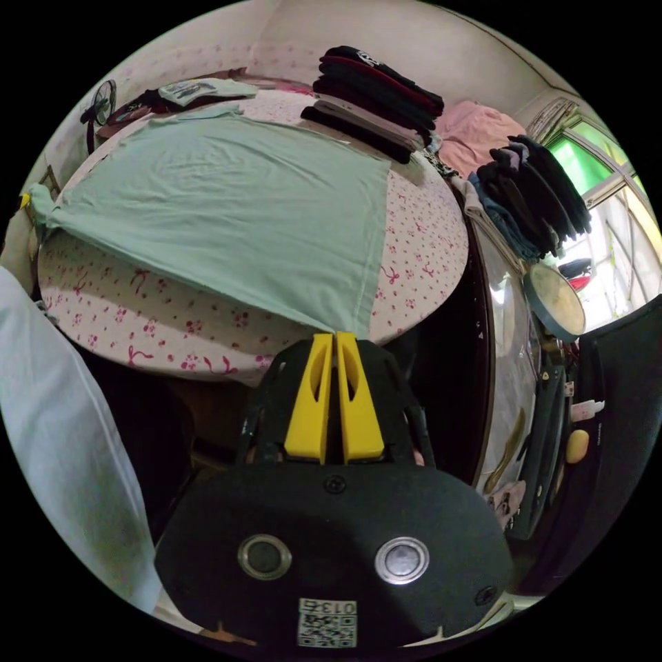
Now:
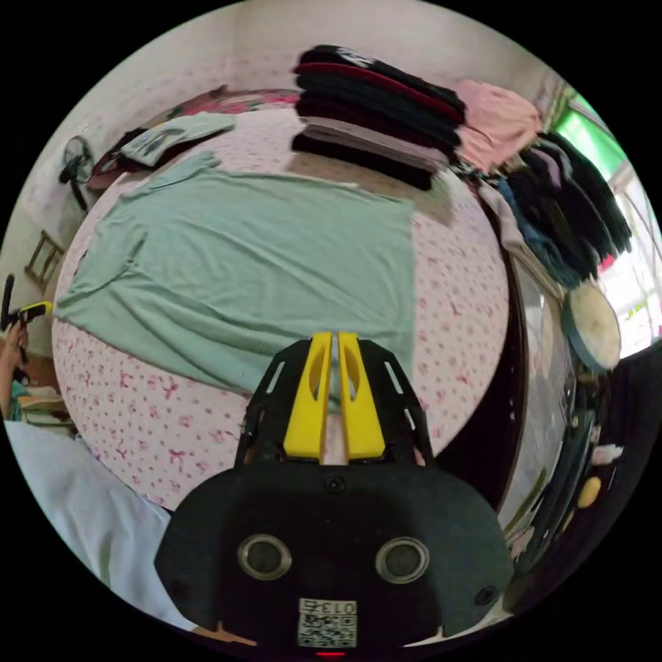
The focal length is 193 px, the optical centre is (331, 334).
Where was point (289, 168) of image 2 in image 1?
[298, 126]
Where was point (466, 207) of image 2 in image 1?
[437, 185]
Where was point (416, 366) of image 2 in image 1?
[385, 244]
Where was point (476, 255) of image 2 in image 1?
[441, 210]
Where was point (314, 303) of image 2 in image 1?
[306, 186]
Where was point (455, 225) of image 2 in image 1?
[425, 188]
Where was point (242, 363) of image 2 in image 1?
[240, 204]
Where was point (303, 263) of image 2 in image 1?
[302, 167]
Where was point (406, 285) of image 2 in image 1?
[379, 199]
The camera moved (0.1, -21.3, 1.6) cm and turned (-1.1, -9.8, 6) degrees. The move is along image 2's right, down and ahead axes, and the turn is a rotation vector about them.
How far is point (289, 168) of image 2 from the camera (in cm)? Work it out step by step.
In image 1: (298, 126)
Lens distortion: too large to triangulate
Estimated depth ≈ 34.2 cm
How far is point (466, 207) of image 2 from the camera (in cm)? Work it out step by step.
In image 1: (437, 185)
Lens distortion: too large to triangulate
Estimated depth ≈ 41.8 cm
